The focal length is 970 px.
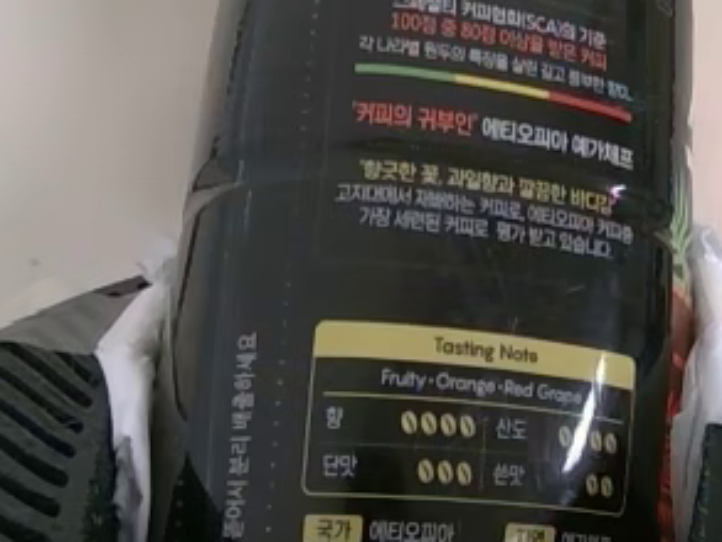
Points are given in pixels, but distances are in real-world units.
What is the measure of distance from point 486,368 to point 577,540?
18 millimetres

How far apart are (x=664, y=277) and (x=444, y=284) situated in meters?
0.024

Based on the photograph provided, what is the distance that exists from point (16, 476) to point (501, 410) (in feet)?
0.139

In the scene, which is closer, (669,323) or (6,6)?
(669,323)

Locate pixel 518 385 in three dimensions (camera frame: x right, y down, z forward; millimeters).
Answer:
(15, 11, 89)

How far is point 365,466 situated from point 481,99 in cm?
3.7

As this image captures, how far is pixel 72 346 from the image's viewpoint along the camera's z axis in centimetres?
10.3

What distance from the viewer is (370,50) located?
9.5 cm

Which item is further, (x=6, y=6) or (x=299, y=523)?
(x=6, y=6)

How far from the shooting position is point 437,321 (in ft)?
0.292

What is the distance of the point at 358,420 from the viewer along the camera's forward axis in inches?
3.45

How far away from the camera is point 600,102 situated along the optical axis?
3.83 inches

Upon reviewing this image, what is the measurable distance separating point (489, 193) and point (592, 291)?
0.014m

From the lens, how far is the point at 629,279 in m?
0.094

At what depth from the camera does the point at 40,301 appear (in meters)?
0.206

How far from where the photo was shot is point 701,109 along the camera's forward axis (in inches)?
7.83

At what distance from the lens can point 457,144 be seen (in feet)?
0.305

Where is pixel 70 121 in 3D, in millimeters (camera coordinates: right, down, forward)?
(-59, -31, 210)

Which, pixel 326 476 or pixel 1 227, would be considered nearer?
pixel 326 476

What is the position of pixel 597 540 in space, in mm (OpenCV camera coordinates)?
(22, 26, 89)

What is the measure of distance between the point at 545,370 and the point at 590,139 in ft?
0.079
